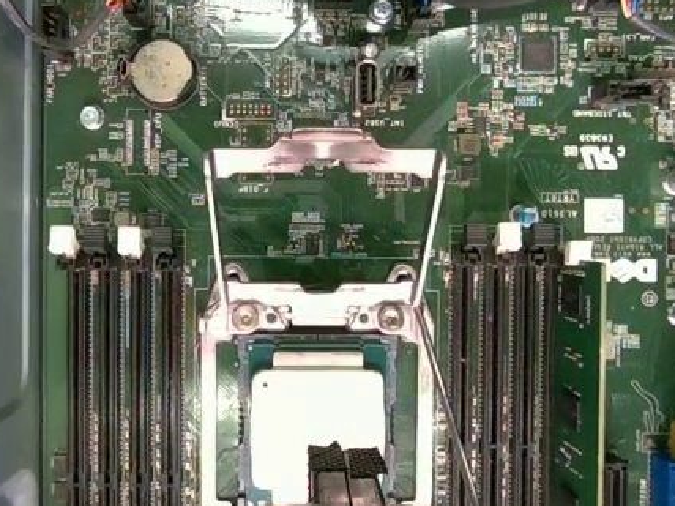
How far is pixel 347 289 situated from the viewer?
195 mm

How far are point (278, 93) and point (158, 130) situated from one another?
0.04 metres

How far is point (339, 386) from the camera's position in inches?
7.82

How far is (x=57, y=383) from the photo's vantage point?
0.20 meters

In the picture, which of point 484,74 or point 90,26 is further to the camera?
point 484,74

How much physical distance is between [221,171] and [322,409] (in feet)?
0.28

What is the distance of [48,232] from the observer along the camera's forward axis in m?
0.20

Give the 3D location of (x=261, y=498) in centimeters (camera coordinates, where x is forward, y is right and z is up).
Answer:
(20.1, -2.5, -7.9)

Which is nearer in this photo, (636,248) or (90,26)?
(90,26)

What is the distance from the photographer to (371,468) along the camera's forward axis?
146 millimetres

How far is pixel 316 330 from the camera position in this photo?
0.20 metres

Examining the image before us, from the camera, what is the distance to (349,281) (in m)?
0.21

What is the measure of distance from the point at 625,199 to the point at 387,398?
0.10 meters

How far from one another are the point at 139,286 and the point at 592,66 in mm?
165

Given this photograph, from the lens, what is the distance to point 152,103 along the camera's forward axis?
0.643 feet

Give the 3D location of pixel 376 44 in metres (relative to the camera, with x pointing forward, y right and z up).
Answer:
(0.203, 0.013, 0.068)
